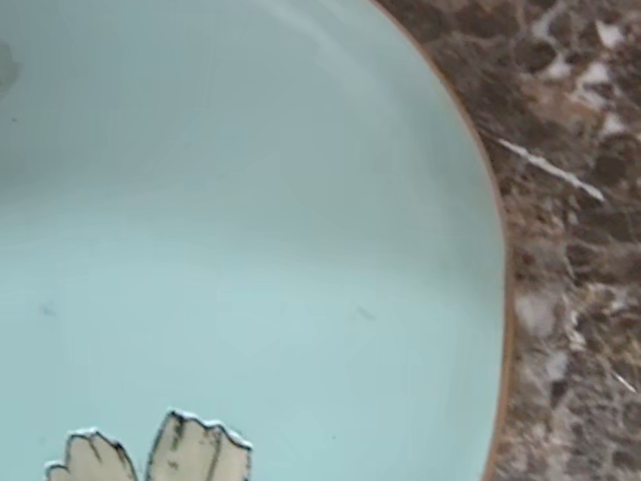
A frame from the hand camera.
Q: Range to pixel x=92, y=162, in inches?
A: 7.8 inches
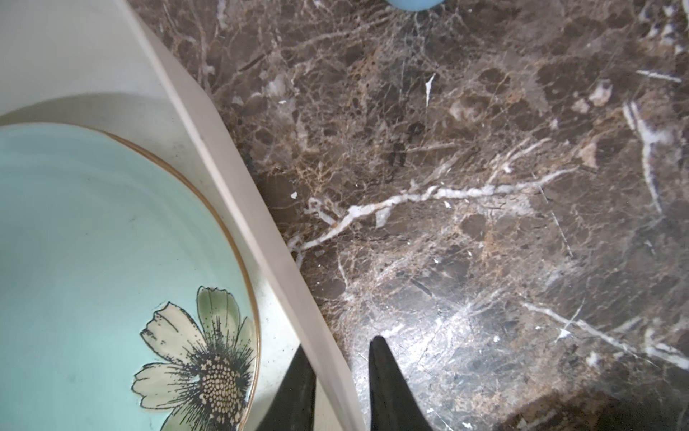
Q: Range to pixel x=393, y=133, in inches?
A: 5.8 inches
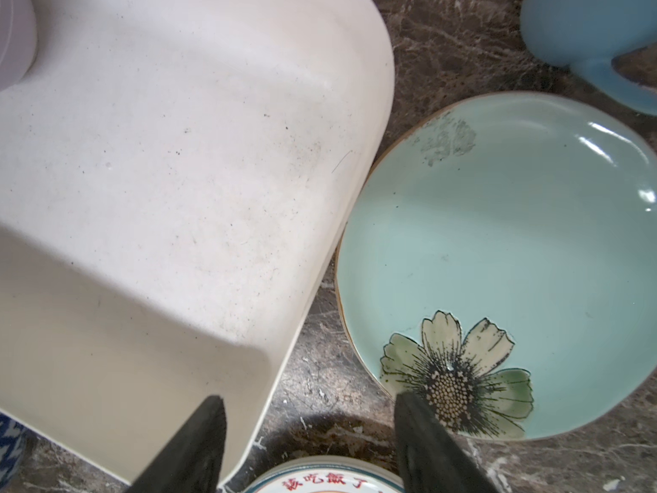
Q: Range to pixel x=525, y=49, in inches?
A: 7.3 inches
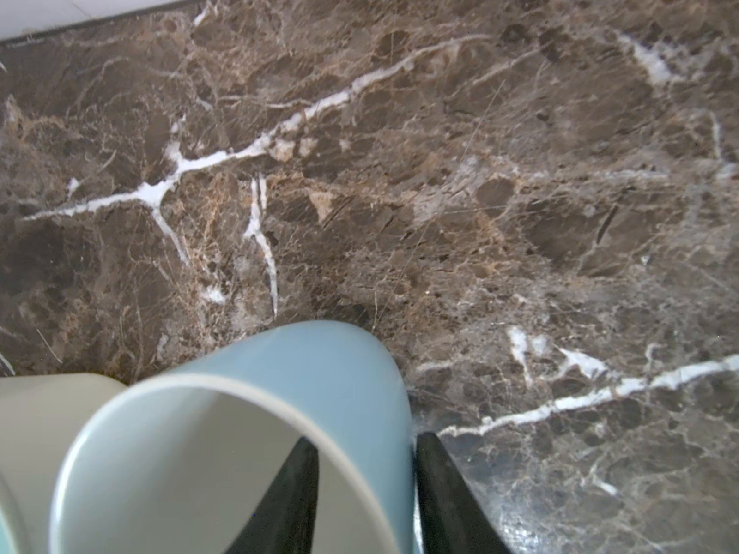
Q: Range to pixel x=143, y=285, in inches?
A: 7.3 inches
